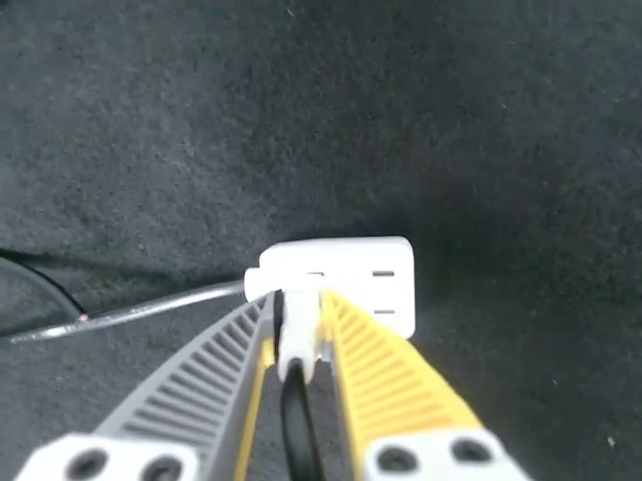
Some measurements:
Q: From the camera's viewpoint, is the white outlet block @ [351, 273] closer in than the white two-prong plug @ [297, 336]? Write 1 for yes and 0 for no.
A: 0
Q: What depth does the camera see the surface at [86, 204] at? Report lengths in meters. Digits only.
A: 0.172
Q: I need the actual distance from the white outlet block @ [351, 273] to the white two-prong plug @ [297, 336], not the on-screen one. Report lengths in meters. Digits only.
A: 0.034
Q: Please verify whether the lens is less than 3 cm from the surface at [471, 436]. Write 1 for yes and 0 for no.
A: 0
